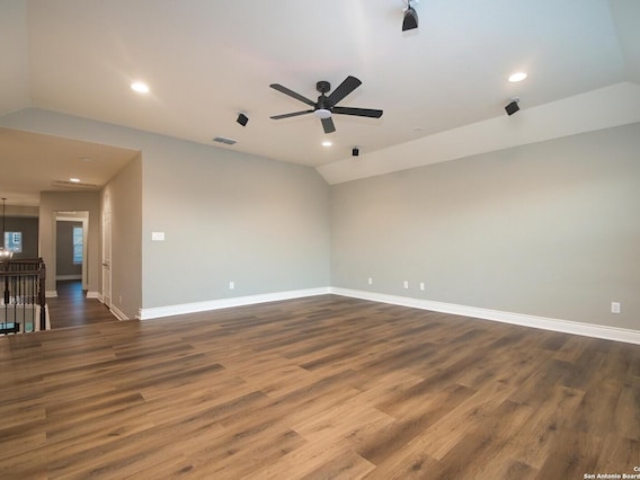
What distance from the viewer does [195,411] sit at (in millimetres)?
2278

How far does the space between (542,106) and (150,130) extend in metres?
5.52

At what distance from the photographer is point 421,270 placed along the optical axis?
586 cm

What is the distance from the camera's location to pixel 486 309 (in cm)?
504

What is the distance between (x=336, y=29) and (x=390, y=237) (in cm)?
440

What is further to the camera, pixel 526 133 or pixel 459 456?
pixel 526 133

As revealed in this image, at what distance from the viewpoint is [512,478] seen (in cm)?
164

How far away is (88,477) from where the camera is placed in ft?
5.35

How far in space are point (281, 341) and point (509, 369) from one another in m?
2.49

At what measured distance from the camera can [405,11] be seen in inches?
90.1

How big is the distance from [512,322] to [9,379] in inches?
237

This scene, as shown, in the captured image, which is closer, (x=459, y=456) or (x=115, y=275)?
(x=459, y=456)

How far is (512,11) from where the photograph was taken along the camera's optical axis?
233 centimetres

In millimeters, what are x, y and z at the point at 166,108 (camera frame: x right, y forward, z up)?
(-1982, 4031, 1691)

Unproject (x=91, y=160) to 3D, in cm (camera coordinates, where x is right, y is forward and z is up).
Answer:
(-400, 549, 139)

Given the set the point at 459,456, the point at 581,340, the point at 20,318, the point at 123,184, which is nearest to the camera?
the point at 459,456

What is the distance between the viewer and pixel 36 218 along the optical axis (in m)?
12.9

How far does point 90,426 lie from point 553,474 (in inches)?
111

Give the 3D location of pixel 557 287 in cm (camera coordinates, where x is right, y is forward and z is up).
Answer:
(334, 438, -68)

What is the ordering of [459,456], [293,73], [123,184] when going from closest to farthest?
[459,456] < [293,73] < [123,184]

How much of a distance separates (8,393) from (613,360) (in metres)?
5.65

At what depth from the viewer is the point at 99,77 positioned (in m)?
3.26

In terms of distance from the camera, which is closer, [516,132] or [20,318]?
[516,132]
